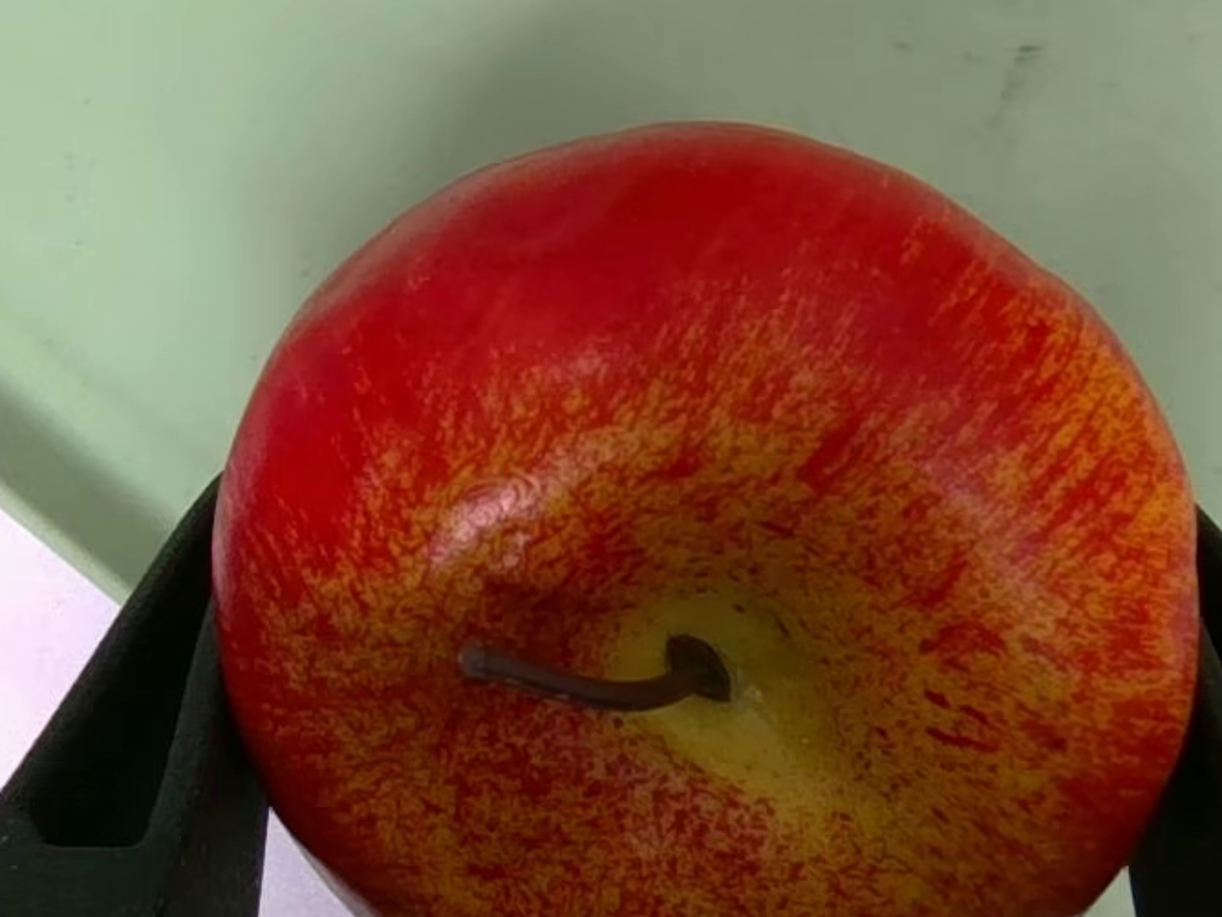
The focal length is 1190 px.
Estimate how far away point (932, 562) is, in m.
0.07
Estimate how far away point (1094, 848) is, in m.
0.08
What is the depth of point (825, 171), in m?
0.07
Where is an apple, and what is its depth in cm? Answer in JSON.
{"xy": [703, 535], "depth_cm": 7.3}
